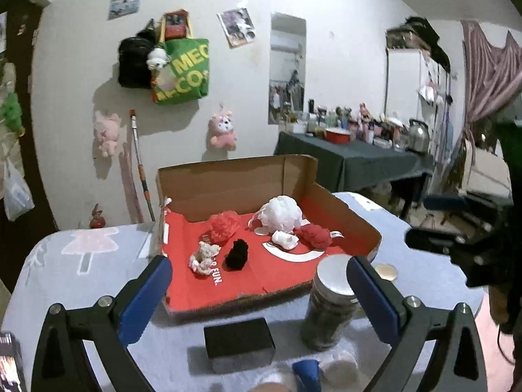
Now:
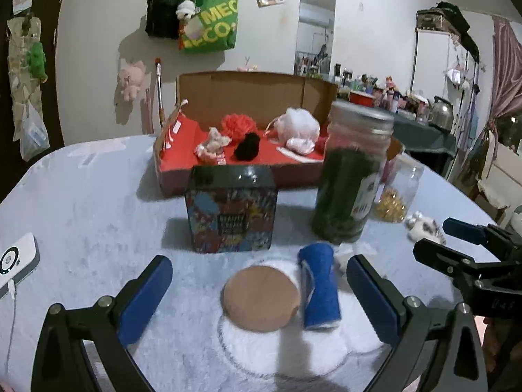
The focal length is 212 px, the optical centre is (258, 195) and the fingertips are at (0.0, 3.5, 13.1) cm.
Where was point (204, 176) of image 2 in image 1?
[217, 340]
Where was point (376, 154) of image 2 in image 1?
[348, 310]
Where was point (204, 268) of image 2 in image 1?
[228, 387]
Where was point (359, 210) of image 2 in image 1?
[337, 335]
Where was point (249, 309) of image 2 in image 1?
out of view
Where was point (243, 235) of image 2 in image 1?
[251, 364]
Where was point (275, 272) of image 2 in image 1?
[278, 386]
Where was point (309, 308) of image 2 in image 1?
out of view
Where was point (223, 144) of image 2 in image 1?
[214, 254]
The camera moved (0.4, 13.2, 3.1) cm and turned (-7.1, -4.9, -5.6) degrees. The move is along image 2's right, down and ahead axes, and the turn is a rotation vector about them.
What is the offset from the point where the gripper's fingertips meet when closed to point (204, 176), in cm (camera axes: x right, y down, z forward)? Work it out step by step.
In image 1: (217, 340)
Lens distortion: too large to triangulate
Depth ≈ 15.8 cm
Right of the camera = (x - centre x) * depth / focal length = (204 - 258) * 15.8 / 212 = -4.0 cm
Down from the camera = (y - centre y) * depth / focal length = (176 - 195) * 15.8 / 212 = -1.4 cm
From the fingertips = (right, down, depth) - fingertips = (-4.0, -1.4, 15.8) - (0.0, 3.5, 13.1) = (-4.0, -4.9, 2.7) cm
Between the fingers? no
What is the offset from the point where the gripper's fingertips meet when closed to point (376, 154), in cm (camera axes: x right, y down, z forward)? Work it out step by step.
In image 1: (348, 310)
Lens distortion: too large to triangulate
Depth ≈ 14.5 cm
Right of the camera ≈ 9.2 cm
Down from the camera ≈ -3.3 cm
From the fingertips = (right, down, depth) - fingertips = (9.2, -3.3, 14.5) - (0.0, 3.5, 13.1) = (9.2, -6.8, 1.4) cm
Between the fingers? no
